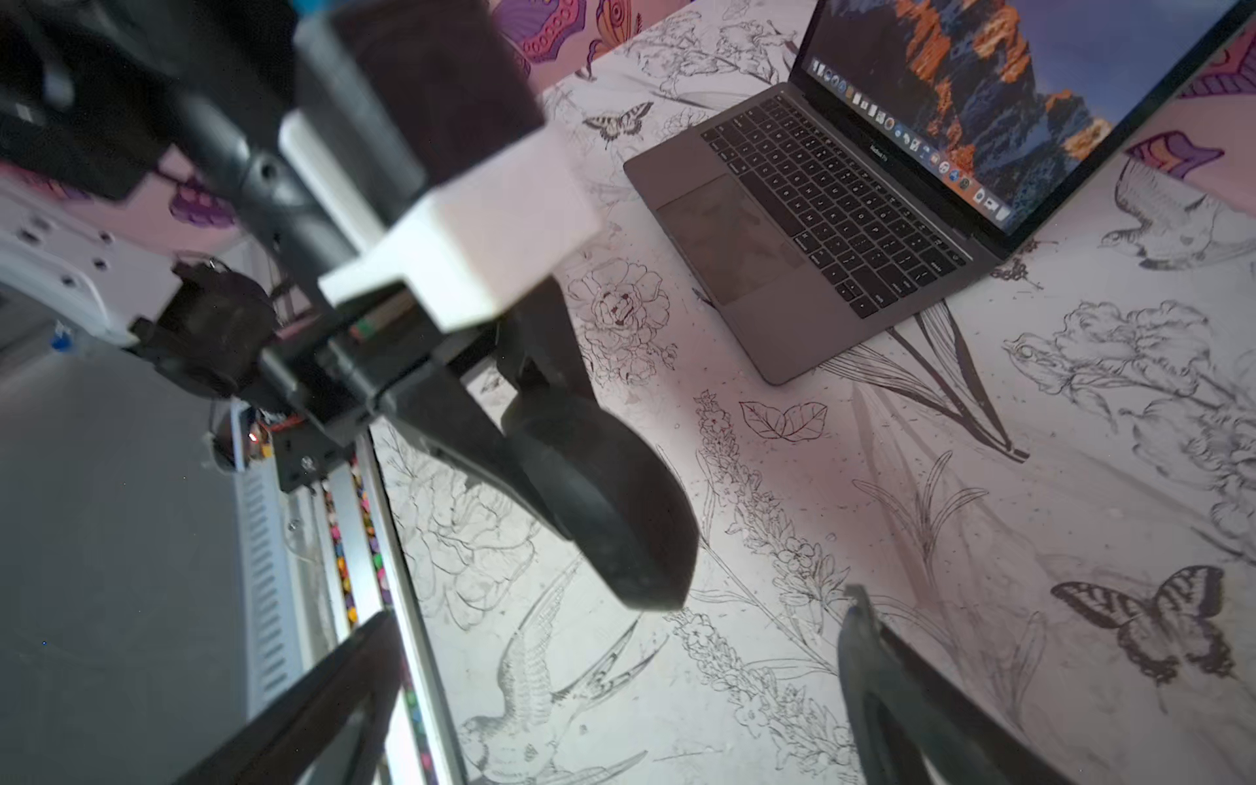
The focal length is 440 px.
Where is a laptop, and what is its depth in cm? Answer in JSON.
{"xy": [870, 184], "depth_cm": 41.9}
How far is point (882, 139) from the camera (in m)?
0.42
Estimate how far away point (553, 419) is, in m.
0.13
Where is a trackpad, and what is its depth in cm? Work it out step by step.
Pixel: (734, 246)
Edge pixels: (690, 263), (764, 212)
Size in pixels = √((764 - 690)² + (263 - 212)²) = 90 px
Actual size ≈ 8.8 cm
Distance = focal length × actual size / size in pixels = 440 × 8.8 / 90 = 43.0 cm
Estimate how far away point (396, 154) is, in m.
0.07
